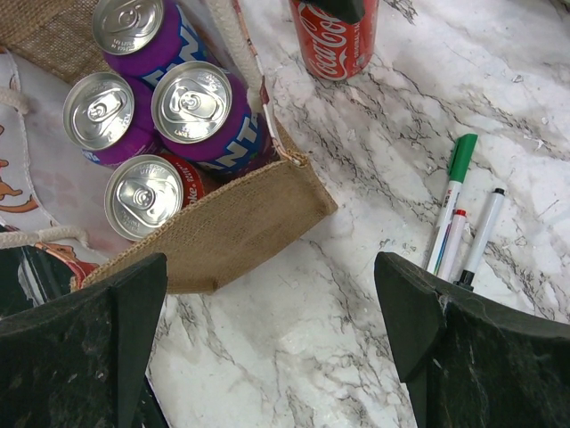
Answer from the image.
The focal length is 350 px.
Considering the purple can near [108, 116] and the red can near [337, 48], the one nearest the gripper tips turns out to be the purple can.
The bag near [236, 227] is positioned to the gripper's left.
